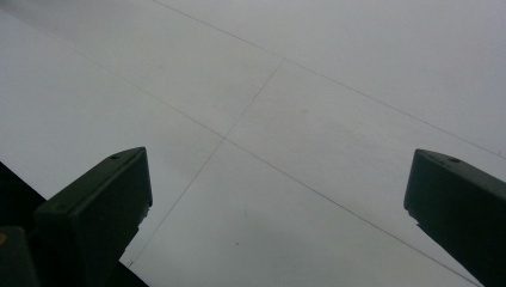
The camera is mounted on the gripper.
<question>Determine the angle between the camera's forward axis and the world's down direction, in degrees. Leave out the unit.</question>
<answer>24</answer>
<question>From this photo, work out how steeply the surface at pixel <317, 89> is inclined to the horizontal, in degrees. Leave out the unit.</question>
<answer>0</answer>
